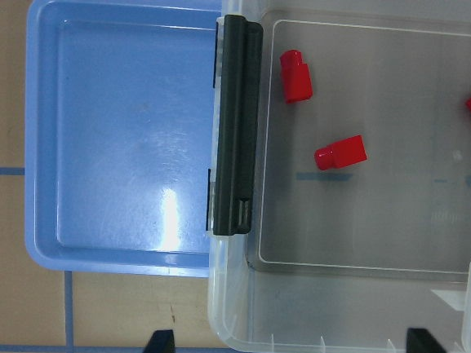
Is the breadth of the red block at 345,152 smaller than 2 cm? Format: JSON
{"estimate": false}
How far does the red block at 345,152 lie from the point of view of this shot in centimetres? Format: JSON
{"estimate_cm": 44.9}
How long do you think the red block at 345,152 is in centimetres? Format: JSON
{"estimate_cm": 5.8}
